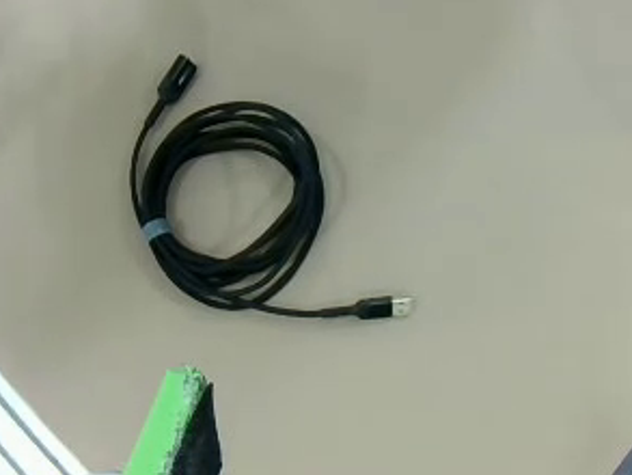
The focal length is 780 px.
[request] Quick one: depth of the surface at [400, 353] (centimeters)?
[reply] 49.7 centimeters
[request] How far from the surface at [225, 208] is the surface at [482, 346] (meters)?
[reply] 0.192 meters
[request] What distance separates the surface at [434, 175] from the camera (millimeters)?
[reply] 532 millimeters
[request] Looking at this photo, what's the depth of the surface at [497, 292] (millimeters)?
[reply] 507 millimeters
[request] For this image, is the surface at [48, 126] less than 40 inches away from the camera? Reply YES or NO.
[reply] YES
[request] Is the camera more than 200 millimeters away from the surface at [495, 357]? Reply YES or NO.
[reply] YES
